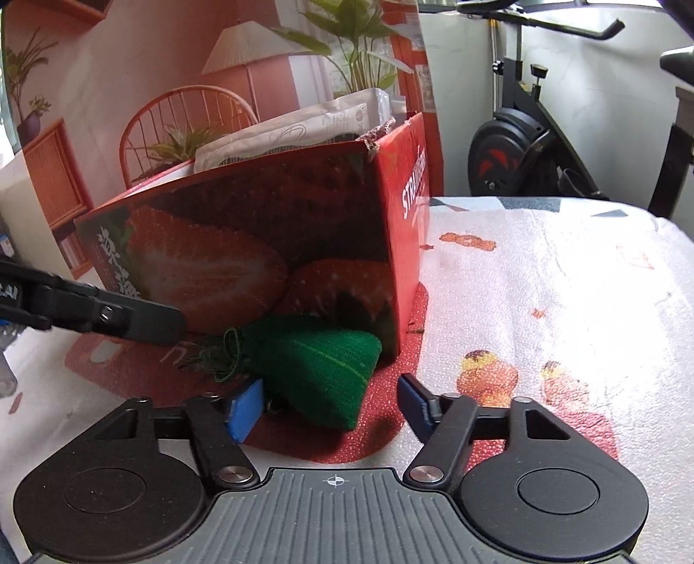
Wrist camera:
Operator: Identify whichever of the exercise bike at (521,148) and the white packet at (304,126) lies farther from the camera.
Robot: exercise bike
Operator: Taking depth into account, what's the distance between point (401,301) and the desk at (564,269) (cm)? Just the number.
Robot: 17.6
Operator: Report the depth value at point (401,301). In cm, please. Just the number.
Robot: 18.7
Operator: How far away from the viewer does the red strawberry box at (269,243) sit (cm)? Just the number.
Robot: 17.6
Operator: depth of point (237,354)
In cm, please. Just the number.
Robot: 19.5
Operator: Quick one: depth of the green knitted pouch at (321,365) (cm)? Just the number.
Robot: 15.4
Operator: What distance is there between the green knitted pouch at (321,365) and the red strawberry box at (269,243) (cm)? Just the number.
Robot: 7.3
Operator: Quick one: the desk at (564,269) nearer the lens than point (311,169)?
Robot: no
